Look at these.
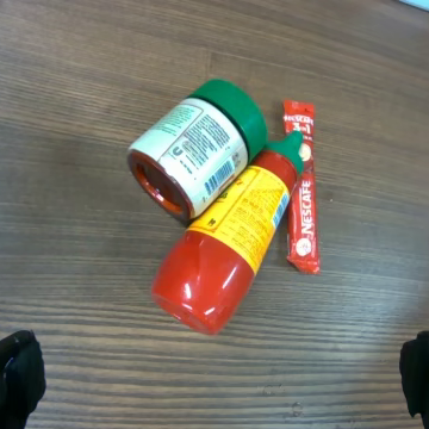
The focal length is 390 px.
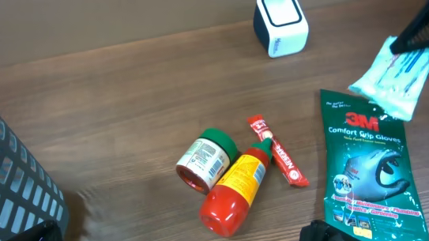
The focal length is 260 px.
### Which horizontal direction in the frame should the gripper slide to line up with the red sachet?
Right

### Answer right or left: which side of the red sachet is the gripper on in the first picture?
Left

